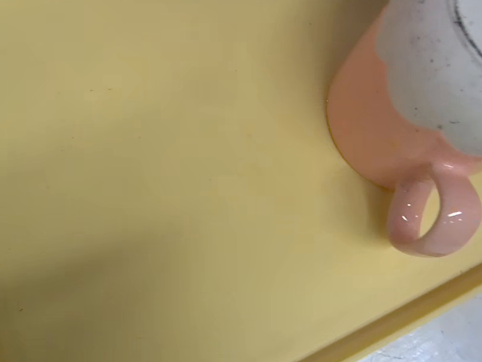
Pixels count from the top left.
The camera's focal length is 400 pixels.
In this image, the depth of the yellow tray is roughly 0.212 m.
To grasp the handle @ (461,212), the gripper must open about 0.047 m.
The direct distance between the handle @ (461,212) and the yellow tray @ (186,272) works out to 0.128 m.
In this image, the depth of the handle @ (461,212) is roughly 0.170 m.
